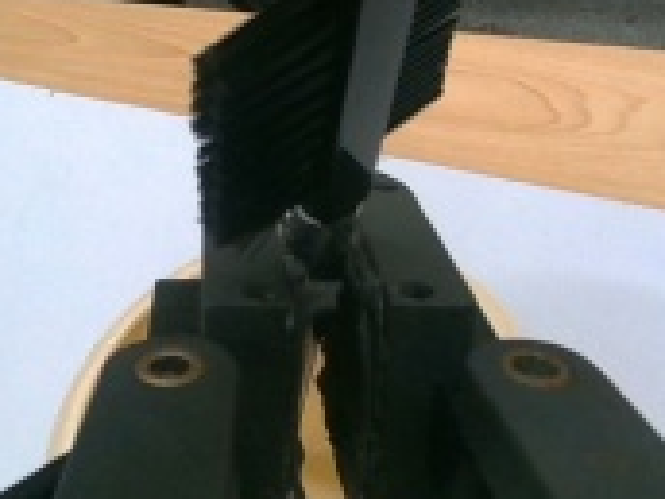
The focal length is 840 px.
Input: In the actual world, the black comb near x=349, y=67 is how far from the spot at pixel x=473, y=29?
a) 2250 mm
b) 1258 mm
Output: b
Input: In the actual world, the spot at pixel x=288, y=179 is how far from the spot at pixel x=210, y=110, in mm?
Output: 12 mm
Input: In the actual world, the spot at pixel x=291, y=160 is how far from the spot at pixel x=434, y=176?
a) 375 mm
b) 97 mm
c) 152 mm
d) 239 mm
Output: d
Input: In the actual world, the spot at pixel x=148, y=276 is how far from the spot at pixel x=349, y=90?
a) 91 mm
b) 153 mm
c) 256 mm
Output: c
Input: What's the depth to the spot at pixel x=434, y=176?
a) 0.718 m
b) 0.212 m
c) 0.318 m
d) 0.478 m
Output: c
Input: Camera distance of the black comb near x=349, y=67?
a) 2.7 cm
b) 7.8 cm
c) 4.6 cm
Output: b
